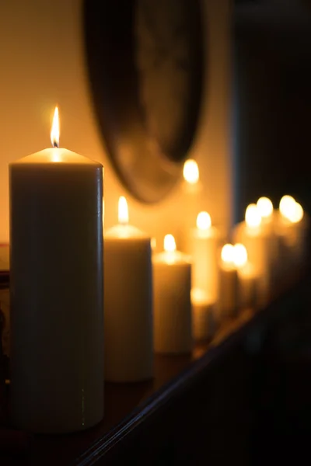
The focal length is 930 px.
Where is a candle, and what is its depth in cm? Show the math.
Pixel: (56, 290)
Opposite edges: (56, 109), (56, 430)
Size in pixels = 430 − 109 = 321 px
Physical size ≈ 23.5 cm
Depth = focal length × physical size ÷ size in pixels = 930 × 23.5 ÷ 321 = 68.1 cm
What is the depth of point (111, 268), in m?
0.815
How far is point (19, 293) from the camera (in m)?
0.677
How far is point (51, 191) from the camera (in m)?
0.670
